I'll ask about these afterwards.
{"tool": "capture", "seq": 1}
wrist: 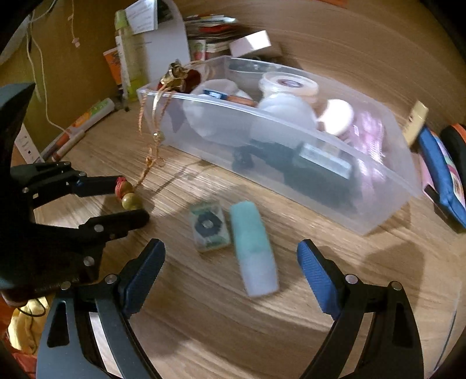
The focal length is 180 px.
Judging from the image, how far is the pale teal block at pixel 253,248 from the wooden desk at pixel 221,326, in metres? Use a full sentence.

In the real scene, the pale teal block at pixel 253,248 and the wooden desk at pixel 221,326 are separated by 0.059 metres, point to point.

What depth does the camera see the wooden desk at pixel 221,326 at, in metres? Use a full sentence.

The wooden desk at pixel 221,326 is at a depth of 0.095 metres.

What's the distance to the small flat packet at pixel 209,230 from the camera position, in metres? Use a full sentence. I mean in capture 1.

The depth at the small flat packet at pixel 209,230 is 0.125 metres.

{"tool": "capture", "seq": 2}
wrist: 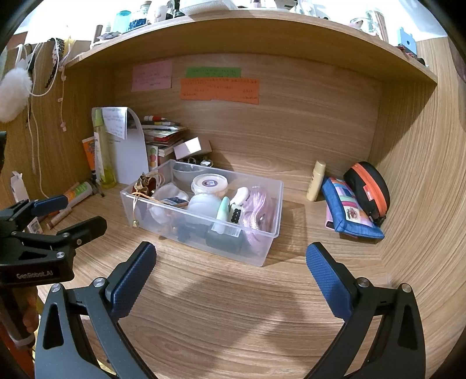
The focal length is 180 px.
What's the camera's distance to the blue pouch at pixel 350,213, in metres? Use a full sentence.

From the lens, the blue pouch at pixel 350,213 is about 0.283 metres away.

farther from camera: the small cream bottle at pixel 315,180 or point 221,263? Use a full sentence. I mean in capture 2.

Between the small cream bottle at pixel 315,180 and point 221,263, the one lying at greater depth is the small cream bottle at pixel 315,180.

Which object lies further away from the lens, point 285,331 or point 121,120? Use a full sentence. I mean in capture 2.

Checking point 285,331 against point 121,120, the farther from the camera turns out to be point 121,120.

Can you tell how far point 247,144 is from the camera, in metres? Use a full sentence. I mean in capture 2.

The estimated depth of point 247,144 from the camera is 0.446 metres.

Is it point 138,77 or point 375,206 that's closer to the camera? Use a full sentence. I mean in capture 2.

Point 138,77 and point 375,206 differ in depth, and the closer of them is point 375,206.

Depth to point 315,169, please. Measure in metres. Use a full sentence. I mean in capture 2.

Point 315,169 sits 0.392 metres from the camera.

